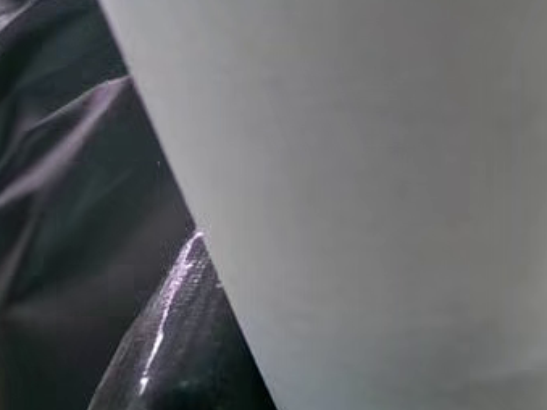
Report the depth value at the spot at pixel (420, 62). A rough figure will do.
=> 5 cm
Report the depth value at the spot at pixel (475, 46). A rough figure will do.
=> 5 cm
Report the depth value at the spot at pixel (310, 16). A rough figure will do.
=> 5 cm
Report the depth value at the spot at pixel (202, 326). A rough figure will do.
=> 6 cm
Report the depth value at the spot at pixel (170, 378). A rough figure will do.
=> 6 cm
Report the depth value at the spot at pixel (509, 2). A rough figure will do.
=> 4 cm
